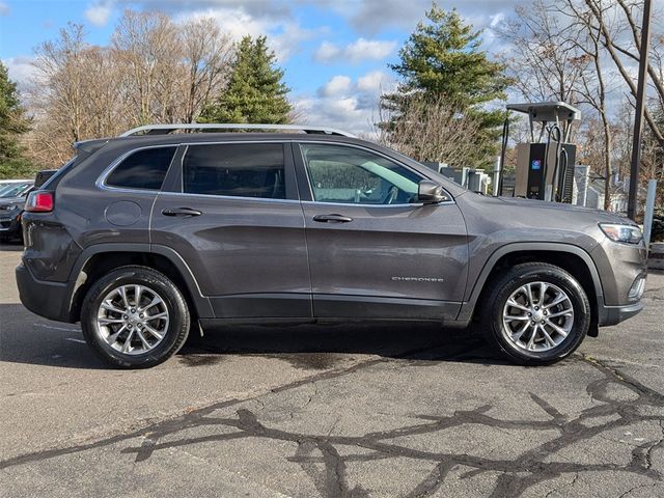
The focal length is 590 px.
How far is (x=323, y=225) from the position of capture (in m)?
4.58

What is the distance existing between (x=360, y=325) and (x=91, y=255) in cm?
245

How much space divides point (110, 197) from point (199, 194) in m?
0.71

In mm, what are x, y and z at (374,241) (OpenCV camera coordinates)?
(327, -61, 4586)

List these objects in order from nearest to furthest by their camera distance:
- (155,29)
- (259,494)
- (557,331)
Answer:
(259,494) → (557,331) → (155,29)

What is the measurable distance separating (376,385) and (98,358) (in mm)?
2402

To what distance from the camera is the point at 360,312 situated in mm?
4660

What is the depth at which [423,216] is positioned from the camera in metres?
4.61

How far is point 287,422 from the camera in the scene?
12.2 ft

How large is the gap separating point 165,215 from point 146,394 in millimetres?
1373

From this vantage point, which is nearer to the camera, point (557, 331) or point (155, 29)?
point (557, 331)

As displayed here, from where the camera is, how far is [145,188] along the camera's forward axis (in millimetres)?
4746

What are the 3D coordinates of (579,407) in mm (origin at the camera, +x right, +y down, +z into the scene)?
(1672, 1069, 3977)

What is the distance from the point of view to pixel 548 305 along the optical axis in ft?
15.5

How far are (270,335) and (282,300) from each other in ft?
4.11

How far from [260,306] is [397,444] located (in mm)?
1726

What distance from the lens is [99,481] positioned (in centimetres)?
301

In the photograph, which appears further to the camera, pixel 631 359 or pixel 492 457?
pixel 631 359

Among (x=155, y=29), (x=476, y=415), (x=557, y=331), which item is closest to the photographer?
(x=476, y=415)

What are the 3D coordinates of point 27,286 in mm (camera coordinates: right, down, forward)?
(-2495, 310, 4824)

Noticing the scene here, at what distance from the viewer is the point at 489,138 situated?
34438mm

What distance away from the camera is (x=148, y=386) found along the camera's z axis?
439 centimetres

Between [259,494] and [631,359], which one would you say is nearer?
[259,494]
